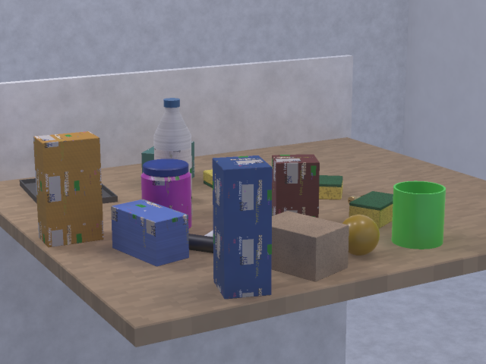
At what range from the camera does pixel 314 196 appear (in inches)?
69.50

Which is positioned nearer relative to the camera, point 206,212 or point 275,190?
point 275,190

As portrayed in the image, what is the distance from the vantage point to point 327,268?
1537 mm

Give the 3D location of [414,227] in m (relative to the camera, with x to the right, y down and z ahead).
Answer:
(0.286, 0.075, 1.661)

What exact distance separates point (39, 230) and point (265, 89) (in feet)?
2.74

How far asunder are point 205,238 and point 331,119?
93.5cm

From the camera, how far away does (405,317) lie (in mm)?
3815

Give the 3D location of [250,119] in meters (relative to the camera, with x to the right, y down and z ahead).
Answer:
(0.017, -0.149, 2.386)

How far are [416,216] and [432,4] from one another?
4232 millimetres

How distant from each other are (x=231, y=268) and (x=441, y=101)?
4.45 meters

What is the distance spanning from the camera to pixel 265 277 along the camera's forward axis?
1456 mm

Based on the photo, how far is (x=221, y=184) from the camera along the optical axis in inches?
55.91

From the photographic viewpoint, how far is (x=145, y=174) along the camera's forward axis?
173.7 centimetres

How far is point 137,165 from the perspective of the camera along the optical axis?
2.25m

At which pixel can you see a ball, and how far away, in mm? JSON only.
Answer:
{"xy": [361, 234], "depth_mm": 1602}

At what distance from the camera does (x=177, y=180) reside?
172.2 cm

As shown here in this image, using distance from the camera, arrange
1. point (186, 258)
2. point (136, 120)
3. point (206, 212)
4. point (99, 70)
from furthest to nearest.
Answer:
point (99, 70)
point (136, 120)
point (206, 212)
point (186, 258)

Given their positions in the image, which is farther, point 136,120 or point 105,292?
point 136,120
